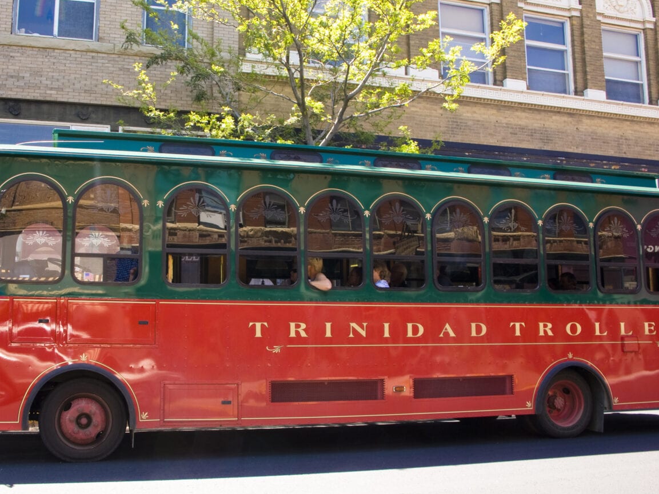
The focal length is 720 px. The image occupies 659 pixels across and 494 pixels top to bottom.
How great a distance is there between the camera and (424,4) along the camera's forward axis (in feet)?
55.5

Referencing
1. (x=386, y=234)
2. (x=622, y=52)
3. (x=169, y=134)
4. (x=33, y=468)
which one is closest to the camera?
(x=33, y=468)

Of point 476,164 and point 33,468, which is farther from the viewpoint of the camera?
point 476,164

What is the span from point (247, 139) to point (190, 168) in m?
5.49

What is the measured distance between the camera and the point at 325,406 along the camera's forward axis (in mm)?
7607

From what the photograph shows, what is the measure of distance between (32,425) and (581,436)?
6541 mm

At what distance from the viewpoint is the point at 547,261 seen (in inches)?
346

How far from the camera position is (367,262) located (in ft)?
26.0

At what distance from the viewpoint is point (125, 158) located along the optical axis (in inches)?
282

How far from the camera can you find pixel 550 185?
29.0 ft

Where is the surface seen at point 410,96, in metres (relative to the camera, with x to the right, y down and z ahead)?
(1.77, -3.28, 15.63)

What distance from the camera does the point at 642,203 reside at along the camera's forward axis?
9.34 metres

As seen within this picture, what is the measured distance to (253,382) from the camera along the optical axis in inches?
290

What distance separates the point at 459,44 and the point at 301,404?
13.0 meters

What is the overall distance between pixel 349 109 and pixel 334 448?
9172 millimetres

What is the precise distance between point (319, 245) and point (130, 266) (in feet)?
6.56

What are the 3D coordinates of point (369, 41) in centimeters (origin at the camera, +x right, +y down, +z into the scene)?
(64, -330, 1145)

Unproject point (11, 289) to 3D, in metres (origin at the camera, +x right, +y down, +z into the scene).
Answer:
(-3.02, 0.40, 6.70)

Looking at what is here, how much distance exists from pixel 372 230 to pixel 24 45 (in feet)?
31.0

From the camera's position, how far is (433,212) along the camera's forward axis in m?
8.29

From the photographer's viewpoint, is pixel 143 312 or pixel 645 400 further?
pixel 645 400

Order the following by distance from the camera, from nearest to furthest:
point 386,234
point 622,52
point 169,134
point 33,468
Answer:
point 33,468, point 386,234, point 169,134, point 622,52
